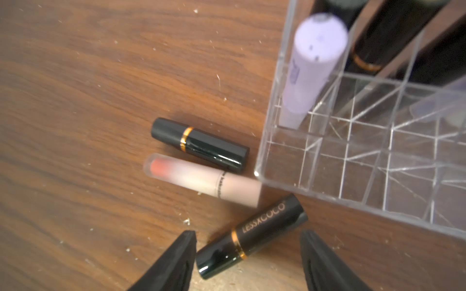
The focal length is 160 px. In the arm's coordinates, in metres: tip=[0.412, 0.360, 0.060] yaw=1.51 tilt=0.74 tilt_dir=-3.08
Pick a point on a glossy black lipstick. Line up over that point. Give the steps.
Glossy black lipstick: at (251, 237)
Where the gripper would land: (244, 233)
Gap right in the image ≈ 0.005 m
Gap up in the image ≈ -0.003 m
Image right, in the arm's axes = (cos(yaw), sin(yaw)) = (cos(1.51), sin(1.51)) = (0.061, 0.998)
Image up, in the arm's axes = (-sin(yaw), cos(yaw)) = (-0.998, 0.061)
Move = gap right × image right + gap up × image up = 0.005 × (0.061, 0.998) + (-0.003) × (-0.998, 0.061) = (0.003, 0.005) m
New position = tip + move = (0.412, 0.360) + (0.003, 0.005) = (0.415, 0.365) m
Length of the move = √(0.003² + 0.005²) = 0.006 m
Already lined up (within 0.02 m)? 0.006 < 0.02, so yes
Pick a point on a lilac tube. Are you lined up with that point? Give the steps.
Lilac tube: at (312, 65)
Where the gripper would land: (244, 233)
Gap right in the image ≈ 0.032 m
Gap up in the image ≈ 0.069 m
Image right, in the arm's axes = (cos(yaw), sin(yaw)) = (cos(1.51), sin(1.51)) = (0.061, 0.998)
Image up, in the arm's axes = (-sin(yaw), cos(yaw)) = (-0.998, 0.061)
Move = gap right × image right + gap up × image up = 0.032 × (0.061, 0.998) + 0.069 × (-0.998, 0.061) = (-0.067, 0.036) m
New position = tip + move = (0.412, 0.360) + (-0.067, 0.036) = (0.345, 0.396) m
Length of the move = √((-0.067)² + 0.036²) = 0.076 m
Lined up (within 0.02 m)? 0.076 ≥ 0.02, so no
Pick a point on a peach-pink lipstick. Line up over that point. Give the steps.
Peach-pink lipstick: at (204, 179)
Where the gripper would land: (244, 233)
Gap right in the image ≈ -0.031 m
Gap up in the image ≈ 0.033 m
Image right, in the arm's axes = (cos(yaw), sin(yaw)) = (cos(1.51), sin(1.51)) = (0.061, 0.998)
Image up, in the arm's axes = (-sin(yaw), cos(yaw)) = (-0.998, 0.061)
Move = gap right × image right + gap up × image up = -0.031 × (0.061, 0.998) + 0.033 × (-0.998, 0.061) = (-0.035, -0.029) m
New position = tip + move = (0.412, 0.360) + (-0.035, -0.029) = (0.377, 0.331) m
Length of the move = √((-0.035)² + (-0.029)²) = 0.045 m
Already lined up (within 0.02 m)? 0.045 ≥ 0.02, so no
